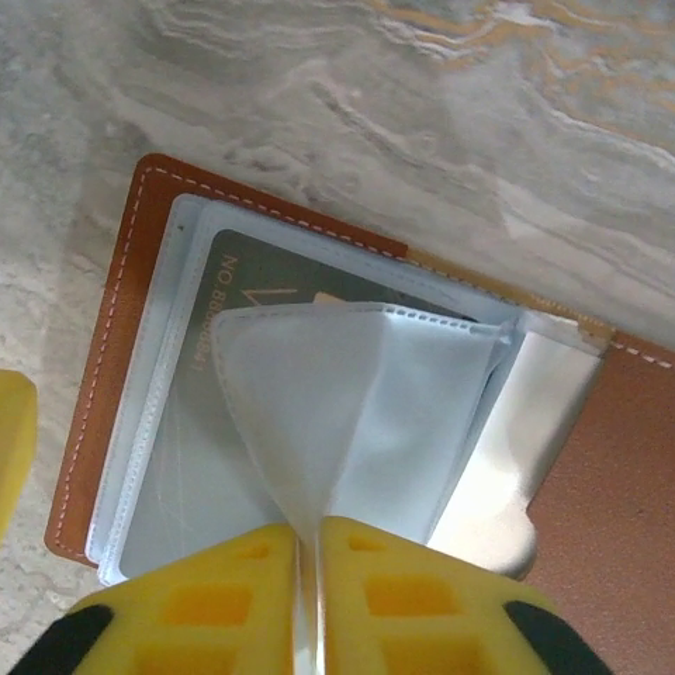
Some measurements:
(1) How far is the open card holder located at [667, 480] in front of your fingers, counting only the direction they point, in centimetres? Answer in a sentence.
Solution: Only counting the approach direction, the open card holder located at [667, 480] is forward of the fingertip plane by 2.1 cm.
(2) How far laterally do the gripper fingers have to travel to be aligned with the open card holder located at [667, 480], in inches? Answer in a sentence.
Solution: The lateral move that lines the hand up with the open card holder located at [667, 480] is 3.0 in to the right.
